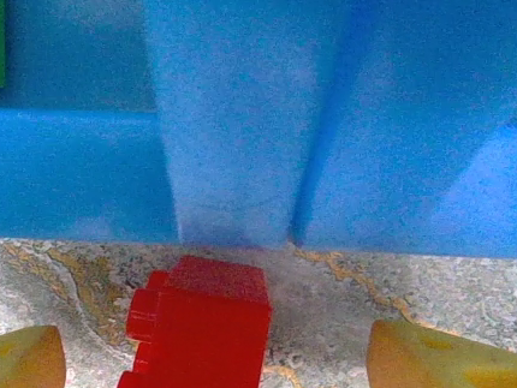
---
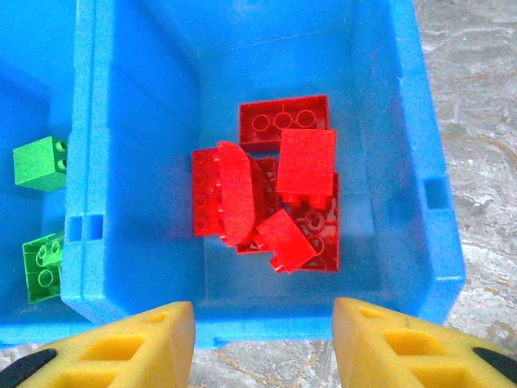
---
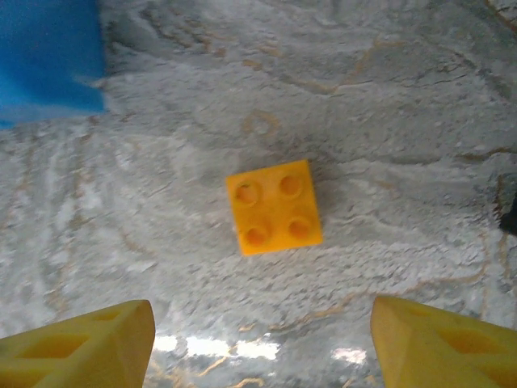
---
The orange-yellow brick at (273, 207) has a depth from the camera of twelve centimetres.
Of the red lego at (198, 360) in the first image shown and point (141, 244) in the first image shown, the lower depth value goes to the red lego at (198, 360) in the first image shown.
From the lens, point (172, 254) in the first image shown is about eleven centimetres away.
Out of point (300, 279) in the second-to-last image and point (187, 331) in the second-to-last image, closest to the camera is point (187, 331) in the second-to-last image.
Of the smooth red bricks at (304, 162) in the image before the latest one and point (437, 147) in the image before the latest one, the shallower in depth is point (437, 147) in the image before the latest one.
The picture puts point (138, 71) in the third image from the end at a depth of ten centimetres.
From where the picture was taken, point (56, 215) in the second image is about twenty-eight centimetres away.
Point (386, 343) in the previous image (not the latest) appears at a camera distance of seven centimetres.
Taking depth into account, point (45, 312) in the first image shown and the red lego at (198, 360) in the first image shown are five centimetres apart.
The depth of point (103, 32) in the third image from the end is ten centimetres.
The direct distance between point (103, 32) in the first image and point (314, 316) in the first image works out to eight centimetres.
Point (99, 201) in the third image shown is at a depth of fifteen centimetres.
